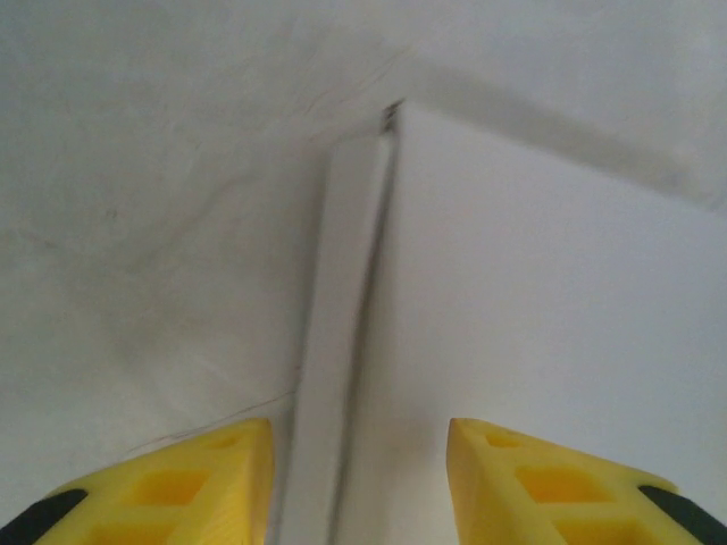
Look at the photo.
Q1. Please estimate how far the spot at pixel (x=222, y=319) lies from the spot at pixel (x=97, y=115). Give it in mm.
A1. ~56 millimetres

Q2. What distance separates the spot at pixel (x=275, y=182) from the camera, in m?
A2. ~0.121 metres

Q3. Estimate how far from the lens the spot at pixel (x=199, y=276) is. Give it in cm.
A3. ~11.4 centimetres

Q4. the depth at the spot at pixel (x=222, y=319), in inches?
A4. ~4.6 inches

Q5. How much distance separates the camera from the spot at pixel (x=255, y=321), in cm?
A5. ~12.2 centimetres

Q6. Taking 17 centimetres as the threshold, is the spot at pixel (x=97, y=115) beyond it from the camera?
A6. no

